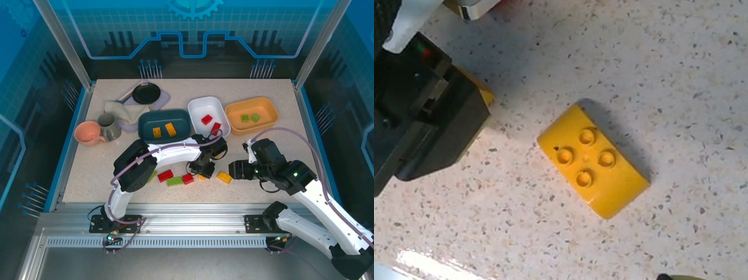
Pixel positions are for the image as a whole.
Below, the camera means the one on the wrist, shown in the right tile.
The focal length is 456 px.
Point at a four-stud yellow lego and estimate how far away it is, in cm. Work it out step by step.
Position in the image: (594, 161)
Opposite edges: (553, 121), (628, 203)
Size in pixels = √((628 - 553)² + (203 - 121)²) = 111 px
Physical size ≈ 6.1 cm
Depth = focal length × physical size / size in pixels = 456 × 6.1 / 111 = 25.1 cm
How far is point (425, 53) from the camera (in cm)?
19.2
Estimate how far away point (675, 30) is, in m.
0.255
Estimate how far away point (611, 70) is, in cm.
26.6
